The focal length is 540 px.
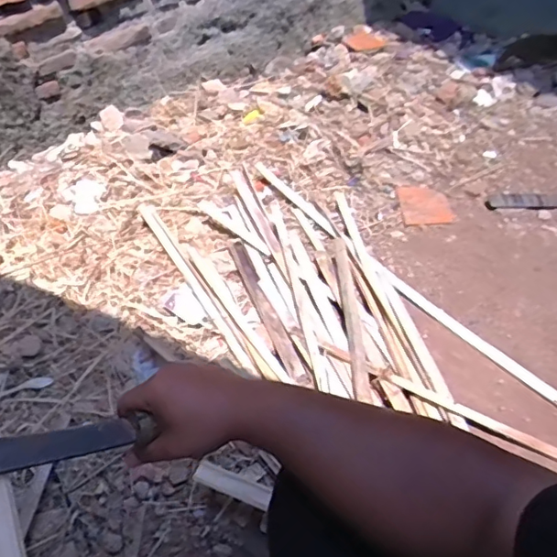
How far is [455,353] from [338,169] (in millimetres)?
599

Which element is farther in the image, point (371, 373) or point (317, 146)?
point (317, 146)

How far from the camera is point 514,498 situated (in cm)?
40.5

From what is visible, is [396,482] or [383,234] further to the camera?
[383,234]

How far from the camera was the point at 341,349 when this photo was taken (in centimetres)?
104.7

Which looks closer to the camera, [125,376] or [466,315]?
[125,376]

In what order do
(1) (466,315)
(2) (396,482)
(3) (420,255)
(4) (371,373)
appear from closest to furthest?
1. (2) (396,482)
2. (4) (371,373)
3. (1) (466,315)
4. (3) (420,255)

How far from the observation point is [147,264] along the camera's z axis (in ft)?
4.11

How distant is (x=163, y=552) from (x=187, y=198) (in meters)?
0.83

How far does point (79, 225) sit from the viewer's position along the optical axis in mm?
1352

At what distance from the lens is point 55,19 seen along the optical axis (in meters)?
1.49

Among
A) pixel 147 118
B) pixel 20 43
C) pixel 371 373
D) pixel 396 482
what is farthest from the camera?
pixel 147 118

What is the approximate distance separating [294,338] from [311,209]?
15.81 inches

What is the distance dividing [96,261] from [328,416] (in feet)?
3.09

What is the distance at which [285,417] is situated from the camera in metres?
0.47

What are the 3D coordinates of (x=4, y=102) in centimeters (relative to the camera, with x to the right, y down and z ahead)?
(-75.0, -48.2, 148.6)

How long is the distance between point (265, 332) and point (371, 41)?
4.955ft

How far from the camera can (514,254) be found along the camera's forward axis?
4.257 ft

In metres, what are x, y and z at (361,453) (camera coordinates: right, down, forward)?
(0.069, 0.144, 0.449)

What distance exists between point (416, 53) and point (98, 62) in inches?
45.21

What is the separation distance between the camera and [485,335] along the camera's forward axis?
3.671 ft

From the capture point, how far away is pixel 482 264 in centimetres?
126.4

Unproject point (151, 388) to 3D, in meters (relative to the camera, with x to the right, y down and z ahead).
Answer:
(-0.116, 0.101, 0.495)
